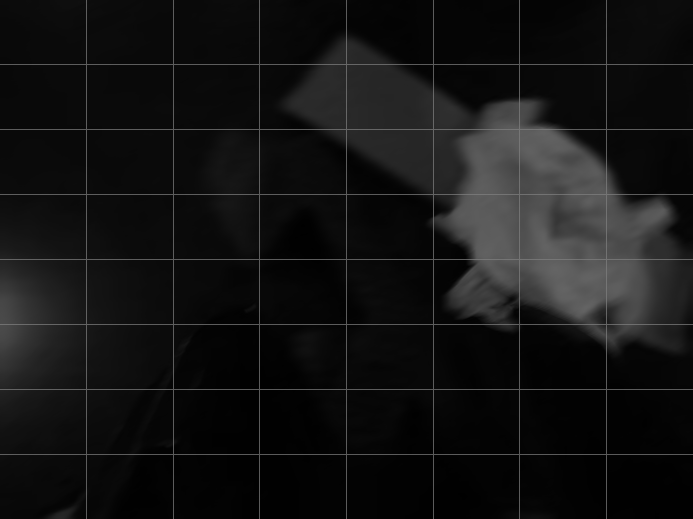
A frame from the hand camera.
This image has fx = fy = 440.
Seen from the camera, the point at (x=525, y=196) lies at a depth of 136 mm.
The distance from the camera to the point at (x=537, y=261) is 130 mm.
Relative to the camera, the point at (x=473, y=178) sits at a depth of 140 mm.
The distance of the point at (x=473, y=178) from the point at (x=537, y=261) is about 32 mm.
